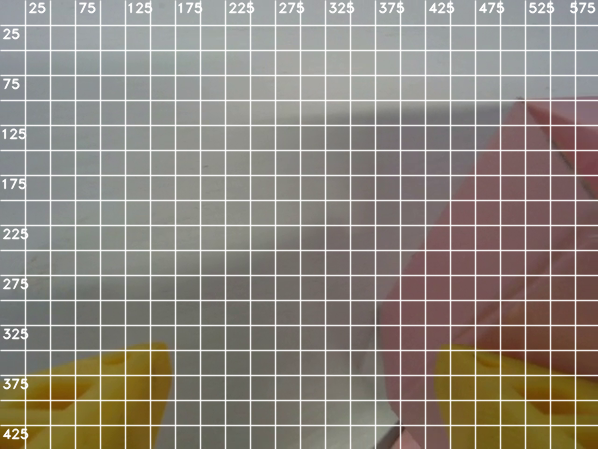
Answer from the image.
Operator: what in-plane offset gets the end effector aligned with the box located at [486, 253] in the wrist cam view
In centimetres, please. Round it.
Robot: Right by 4 cm; up by 3 cm.
